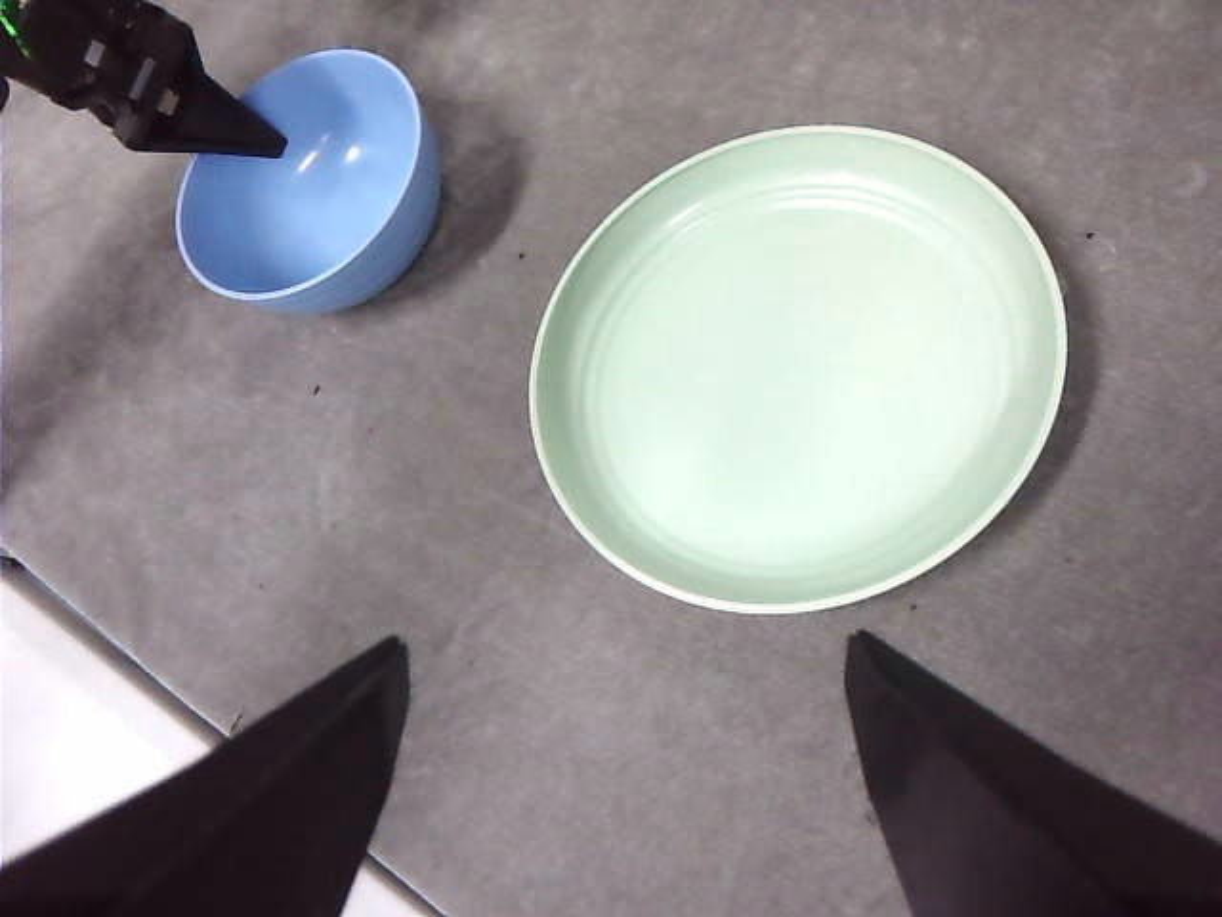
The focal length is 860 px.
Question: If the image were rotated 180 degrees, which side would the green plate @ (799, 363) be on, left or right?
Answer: Left.

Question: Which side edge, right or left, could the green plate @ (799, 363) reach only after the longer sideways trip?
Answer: Left.

